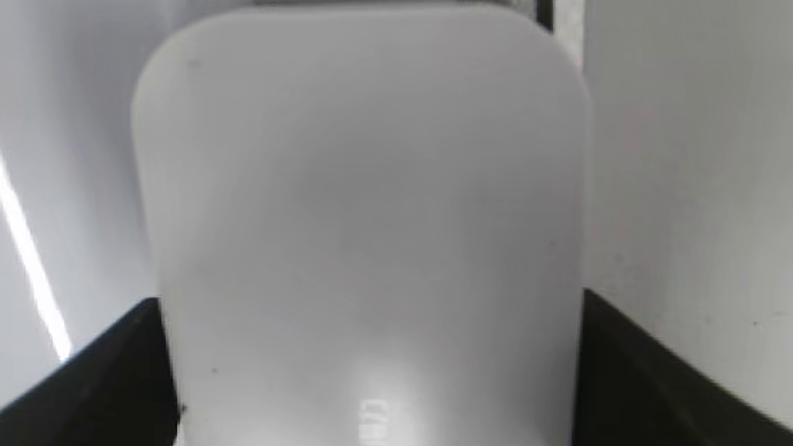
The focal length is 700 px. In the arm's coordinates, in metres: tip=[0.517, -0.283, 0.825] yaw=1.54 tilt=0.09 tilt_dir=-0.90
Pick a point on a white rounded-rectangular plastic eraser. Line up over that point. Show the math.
White rounded-rectangular plastic eraser: pixel (360, 290)
Where the gripper would land: (363, 339)
Gap right in the picture ~ 0.000 m
Gap up in the picture ~ 0.020 m
Picture right, in the arm's axes = (cos(yaw), sin(yaw)) = (cos(1.54), sin(1.54)) = (0.031, 1.000)
Picture up, in the arm's axes = (-sin(yaw), cos(yaw)) = (-1.000, 0.031)
Move = gap right * picture right + gap up * picture up = 0.000 * (0.031, 1.000) + 0.020 * (-1.000, 0.031) = (-0.020, 0.001) m
New position = tip + move = (0.517, -0.283) + (-0.020, 0.001) = (0.497, -0.282) m
Length of the move = sqrt((-0.020)**2 + 0.001**2) = 0.02002 m
Lined up before moving (within 0.02 m)? 0.02002 >= 0.02, so no
